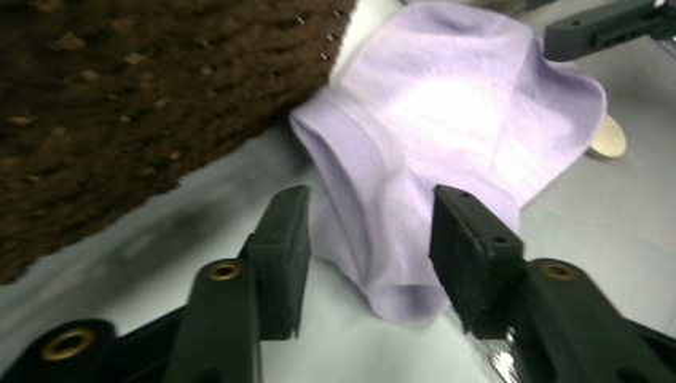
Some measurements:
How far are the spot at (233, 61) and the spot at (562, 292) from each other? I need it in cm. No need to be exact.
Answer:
approximately 10 centimeters
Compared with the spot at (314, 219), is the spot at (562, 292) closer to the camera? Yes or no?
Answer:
yes
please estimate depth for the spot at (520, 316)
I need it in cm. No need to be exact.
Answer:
approximately 7 centimeters
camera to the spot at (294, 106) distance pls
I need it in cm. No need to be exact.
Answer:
approximately 15 centimeters
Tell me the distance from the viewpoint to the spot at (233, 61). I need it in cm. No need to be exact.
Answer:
approximately 11 centimeters
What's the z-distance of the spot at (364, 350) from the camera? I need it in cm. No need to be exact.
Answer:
approximately 13 centimeters
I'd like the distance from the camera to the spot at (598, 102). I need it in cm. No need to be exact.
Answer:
approximately 18 centimeters
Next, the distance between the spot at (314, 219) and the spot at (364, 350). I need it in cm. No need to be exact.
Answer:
approximately 5 centimeters
